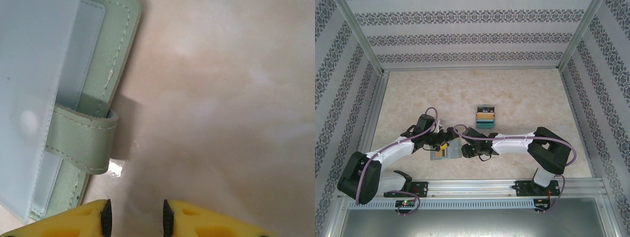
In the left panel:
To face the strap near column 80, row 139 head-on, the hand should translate 1 inch to the left and 1 inch up.
